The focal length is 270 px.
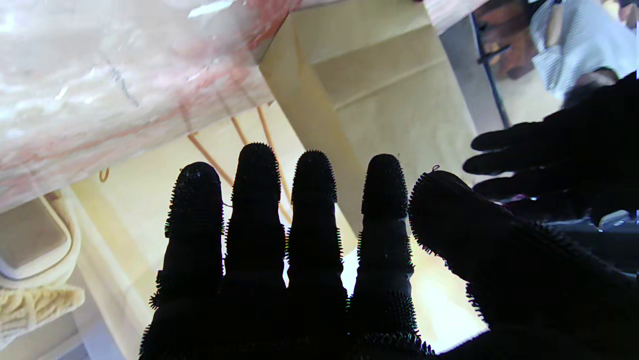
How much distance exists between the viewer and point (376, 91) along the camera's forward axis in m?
0.312

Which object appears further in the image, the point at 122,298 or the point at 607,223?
the point at 122,298

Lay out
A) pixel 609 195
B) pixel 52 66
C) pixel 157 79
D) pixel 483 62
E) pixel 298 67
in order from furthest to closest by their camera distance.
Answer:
pixel 483 62
pixel 298 67
pixel 157 79
pixel 609 195
pixel 52 66

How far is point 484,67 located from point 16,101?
3.894 feet

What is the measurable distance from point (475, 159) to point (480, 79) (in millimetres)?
914

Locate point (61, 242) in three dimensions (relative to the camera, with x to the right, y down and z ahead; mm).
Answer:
(-433, 100, 460)

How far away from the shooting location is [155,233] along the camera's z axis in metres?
0.527

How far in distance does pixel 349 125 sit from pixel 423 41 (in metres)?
0.174

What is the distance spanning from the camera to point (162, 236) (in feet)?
1.742

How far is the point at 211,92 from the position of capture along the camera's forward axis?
0.375 meters

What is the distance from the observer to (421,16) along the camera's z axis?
363mm

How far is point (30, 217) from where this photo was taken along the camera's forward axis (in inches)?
17.62

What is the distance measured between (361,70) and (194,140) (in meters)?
0.415

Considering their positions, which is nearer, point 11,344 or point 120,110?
point 120,110

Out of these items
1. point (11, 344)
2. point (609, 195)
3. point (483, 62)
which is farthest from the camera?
point (483, 62)

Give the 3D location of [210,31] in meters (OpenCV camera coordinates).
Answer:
(-0.090, -0.131, 0.235)

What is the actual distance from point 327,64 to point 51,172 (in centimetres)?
37.6

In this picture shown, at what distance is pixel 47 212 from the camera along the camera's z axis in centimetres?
46.0

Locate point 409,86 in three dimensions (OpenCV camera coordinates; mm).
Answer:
(115, -119, 334)

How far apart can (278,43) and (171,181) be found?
0.387 metres

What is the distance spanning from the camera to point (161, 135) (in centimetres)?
44.3

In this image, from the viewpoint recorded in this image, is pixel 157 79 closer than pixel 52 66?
No

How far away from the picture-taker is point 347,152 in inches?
12.04
